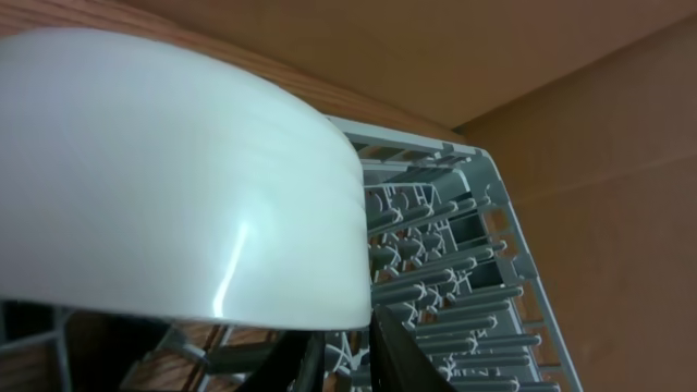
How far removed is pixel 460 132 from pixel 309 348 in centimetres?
71.5

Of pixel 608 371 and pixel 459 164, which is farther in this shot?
pixel 608 371

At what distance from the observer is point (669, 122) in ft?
1.756

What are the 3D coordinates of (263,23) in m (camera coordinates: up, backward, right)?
(0.149, -0.306, -0.072)

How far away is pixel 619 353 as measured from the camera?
1.919ft

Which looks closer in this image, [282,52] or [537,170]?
[282,52]

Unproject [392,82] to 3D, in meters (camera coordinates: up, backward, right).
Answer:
(0.147, -0.463, 0.062)

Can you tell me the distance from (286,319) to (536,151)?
2.269ft

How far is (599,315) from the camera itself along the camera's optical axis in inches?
23.56

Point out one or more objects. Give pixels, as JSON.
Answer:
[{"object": "bowl", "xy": [164, 175]}]

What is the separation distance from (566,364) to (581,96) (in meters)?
0.438

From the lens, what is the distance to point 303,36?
33.4 centimetres

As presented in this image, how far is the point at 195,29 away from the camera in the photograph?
29.7 cm

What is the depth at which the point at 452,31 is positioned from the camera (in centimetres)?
38.9

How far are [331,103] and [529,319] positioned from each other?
1.181 feet

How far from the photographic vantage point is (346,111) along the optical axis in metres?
0.434

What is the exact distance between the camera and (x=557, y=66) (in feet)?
1.780

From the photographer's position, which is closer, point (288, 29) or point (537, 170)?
point (288, 29)
